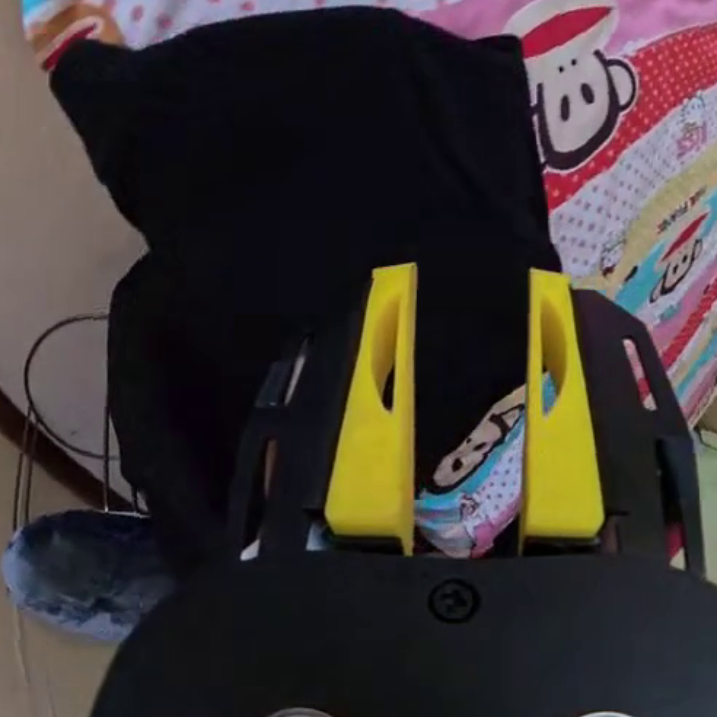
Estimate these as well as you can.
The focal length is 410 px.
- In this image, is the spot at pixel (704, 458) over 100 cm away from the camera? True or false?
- true
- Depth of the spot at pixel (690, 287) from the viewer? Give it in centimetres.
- Looks like 70.8 cm.
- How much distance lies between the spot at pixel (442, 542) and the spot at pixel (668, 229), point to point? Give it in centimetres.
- It comes to 65.4 cm.
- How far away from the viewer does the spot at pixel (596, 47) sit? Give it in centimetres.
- I'd say 29.9 cm.
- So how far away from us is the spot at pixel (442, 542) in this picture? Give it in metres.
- Its depth is about 0.648 m.
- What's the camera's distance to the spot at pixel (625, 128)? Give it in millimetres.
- Looks like 362 mm.
